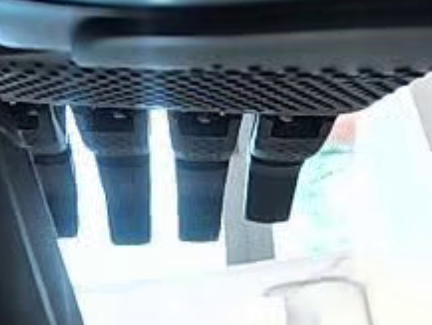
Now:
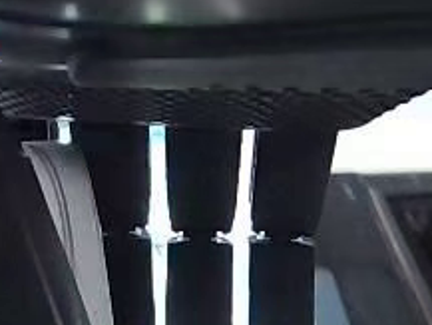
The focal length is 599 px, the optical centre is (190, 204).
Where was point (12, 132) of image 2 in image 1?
on the gripper
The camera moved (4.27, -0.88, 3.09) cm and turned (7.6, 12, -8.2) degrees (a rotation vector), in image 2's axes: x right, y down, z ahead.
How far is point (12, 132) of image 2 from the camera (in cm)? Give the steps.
In image 1: it moves with the camera, so can't triangulate
Depth by eye ≈ 6.2 cm
